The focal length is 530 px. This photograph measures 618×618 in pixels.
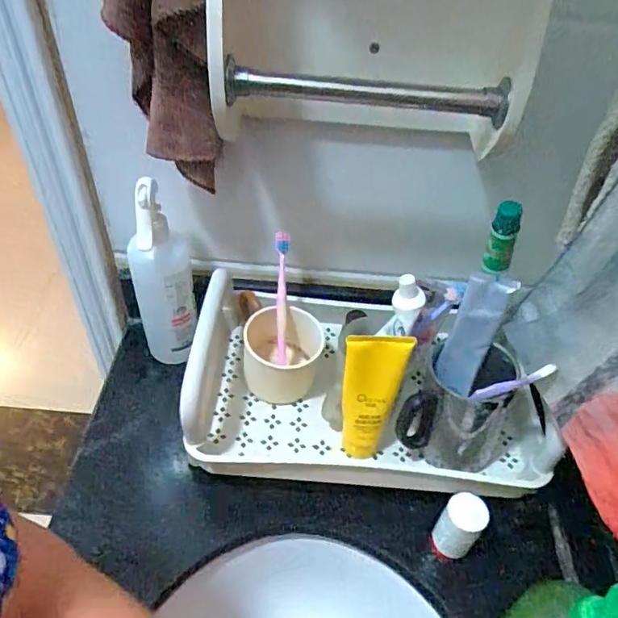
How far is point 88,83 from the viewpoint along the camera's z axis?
1.822ft

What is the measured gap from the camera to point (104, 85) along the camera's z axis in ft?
1.742

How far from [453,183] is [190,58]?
31.4 centimetres

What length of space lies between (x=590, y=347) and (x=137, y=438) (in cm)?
46.6

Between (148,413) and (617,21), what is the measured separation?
1.940ft

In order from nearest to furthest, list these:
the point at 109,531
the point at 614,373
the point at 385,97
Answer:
the point at 614,373 < the point at 385,97 < the point at 109,531

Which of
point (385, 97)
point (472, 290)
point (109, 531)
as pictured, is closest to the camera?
point (385, 97)

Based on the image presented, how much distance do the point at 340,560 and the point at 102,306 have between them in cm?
42.7

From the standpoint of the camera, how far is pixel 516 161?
1.861 feet

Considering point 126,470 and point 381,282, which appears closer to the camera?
point 126,470

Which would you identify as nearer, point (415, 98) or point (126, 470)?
point (415, 98)

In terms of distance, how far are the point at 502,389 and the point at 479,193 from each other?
0.240 m

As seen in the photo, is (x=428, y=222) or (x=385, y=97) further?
(x=428, y=222)

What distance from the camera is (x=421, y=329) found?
0.550 m

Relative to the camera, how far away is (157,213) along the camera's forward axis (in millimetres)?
539

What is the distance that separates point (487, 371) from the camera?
51.9 cm

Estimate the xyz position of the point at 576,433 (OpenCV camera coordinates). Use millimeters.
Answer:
(205, 95, 409)

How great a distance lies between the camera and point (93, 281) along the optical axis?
2.219 feet

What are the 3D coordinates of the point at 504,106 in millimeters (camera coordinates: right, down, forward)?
(153, -159, 419)

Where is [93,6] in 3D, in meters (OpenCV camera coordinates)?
(-0.186, -0.262, 0.463)

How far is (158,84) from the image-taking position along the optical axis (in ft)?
1.511

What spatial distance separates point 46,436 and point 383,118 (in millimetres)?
1189

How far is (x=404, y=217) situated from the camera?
643 millimetres
